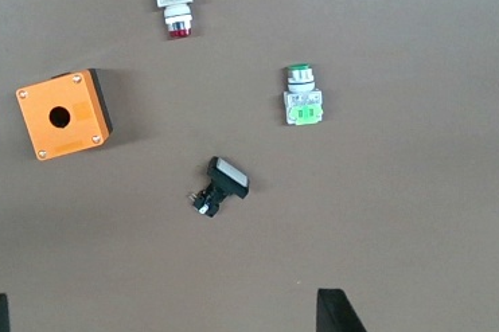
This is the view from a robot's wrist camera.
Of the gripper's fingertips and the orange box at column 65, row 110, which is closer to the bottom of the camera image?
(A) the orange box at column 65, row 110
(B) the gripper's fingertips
(B)
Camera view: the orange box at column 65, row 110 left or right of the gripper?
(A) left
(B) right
(A)
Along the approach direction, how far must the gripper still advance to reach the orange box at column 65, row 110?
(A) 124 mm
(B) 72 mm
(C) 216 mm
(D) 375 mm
(D)
